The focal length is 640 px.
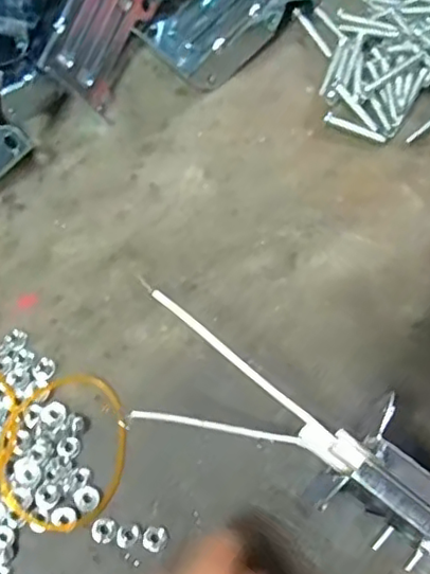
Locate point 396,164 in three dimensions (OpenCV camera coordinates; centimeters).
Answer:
(7.4, -4.8, 29.5)

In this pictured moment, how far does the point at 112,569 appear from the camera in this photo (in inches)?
8.62

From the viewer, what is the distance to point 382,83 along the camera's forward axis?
0.304m

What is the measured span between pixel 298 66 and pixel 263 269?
0.316 ft

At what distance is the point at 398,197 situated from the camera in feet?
0.953

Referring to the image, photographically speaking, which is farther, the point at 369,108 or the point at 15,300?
the point at 369,108

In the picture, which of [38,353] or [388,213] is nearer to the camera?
[38,353]

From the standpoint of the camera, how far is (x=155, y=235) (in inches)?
10.75

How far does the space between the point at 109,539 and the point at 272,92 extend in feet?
0.662

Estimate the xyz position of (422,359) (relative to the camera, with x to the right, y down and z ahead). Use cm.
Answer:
(8.0, 3.0, 26.4)

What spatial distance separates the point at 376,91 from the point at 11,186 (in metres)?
0.159

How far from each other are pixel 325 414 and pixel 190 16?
0.183 m

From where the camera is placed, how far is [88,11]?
11.06 inches

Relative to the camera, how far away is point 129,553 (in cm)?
22.1

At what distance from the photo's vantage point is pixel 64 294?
0.260 m

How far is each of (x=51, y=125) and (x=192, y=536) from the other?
0.604ft

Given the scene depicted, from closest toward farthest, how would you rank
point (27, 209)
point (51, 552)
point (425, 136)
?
point (51, 552), point (27, 209), point (425, 136)

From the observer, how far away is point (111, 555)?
221mm

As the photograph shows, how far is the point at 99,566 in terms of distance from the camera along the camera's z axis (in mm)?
219

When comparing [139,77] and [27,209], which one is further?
[139,77]

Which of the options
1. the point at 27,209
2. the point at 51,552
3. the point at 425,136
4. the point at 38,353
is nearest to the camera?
the point at 51,552

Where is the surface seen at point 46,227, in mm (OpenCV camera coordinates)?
(-71, -24, 271)

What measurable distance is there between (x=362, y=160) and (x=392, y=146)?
14 millimetres
